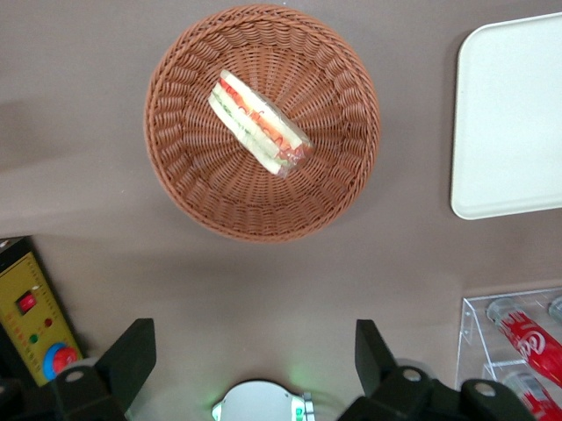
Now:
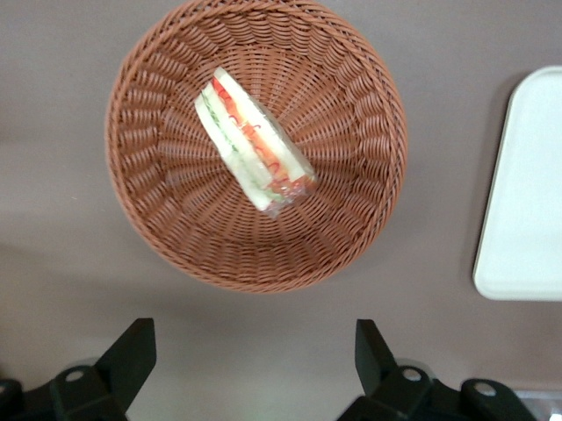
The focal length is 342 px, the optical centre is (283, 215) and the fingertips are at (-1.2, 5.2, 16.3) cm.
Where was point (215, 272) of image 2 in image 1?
[244, 231]
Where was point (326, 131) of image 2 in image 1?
[314, 105]
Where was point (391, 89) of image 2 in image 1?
[359, 66]
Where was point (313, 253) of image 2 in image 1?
[319, 204]
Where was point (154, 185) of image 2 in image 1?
[185, 170]
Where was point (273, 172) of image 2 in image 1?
[279, 144]
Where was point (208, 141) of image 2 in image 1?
[223, 128]
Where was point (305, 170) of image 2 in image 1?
[302, 139]
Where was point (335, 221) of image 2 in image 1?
[333, 176]
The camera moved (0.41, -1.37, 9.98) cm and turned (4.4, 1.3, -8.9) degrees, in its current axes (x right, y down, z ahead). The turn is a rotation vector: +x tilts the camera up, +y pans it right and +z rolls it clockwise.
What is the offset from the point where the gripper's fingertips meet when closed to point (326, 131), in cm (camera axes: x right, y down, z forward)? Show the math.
Match in image 1: (314, 105)
Lens distortion: small
Without the rotation = (314, 105) rotated by (-4.4, -1.3, 8.9) degrees = (320, 139)
Parallax in y = 139 - 131 = 8 px, too small to triangulate
Depth ≈ 35.7 cm
Right of the camera = (x - centre x) * depth / focal length = (326 - 283) * 35.7 / 342 = 4.5 cm
Down from the camera = (y - centre y) * depth / focal length = (131 - 215) * 35.7 / 342 = -8.8 cm
From the fingertips = (right, down, depth) - fingertips = (4.5, -8.8, 35.7) - (-1.2, 5.2, 16.3) = (5.7, -14.0, 19.4) cm
Would closing now pinch that exact spot? no
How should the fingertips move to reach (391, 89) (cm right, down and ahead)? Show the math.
Match in image 1: (359, 66)
Lens distortion: small
Without the rotation = (359, 66) rotated by (-4.4, -1.3, 8.9) degrees = (368, 109)
Parallax in x = 368 - 391 = -23 px
Pixels from centre = 368 - 283 = 85 px
Depth = (focal length * move right - pixels from centre * move ahead) / parallax = (342 * 0.41 - 85 * 9.98) / (-23) = (140.22 - 848.3) / (-23) = -708.08 / (-23) = 30.8 cm
Right of the camera = (x - centre x) * depth / focal length = (391 - 283) * 30.8 / 342 = 9.7 cm
Down from the camera = (y - centre y) * depth / focal length = (89 - 215) * 30.8 / 342 = -11.3 cm
From the fingertips = (right, down, depth) - fingertips = (9.7, -11.3, 30.8) - (-1.2, 5.2, 16.3) = (10.9, -16.5, 14.5) cm
Would closing now pinch that exact spot? no
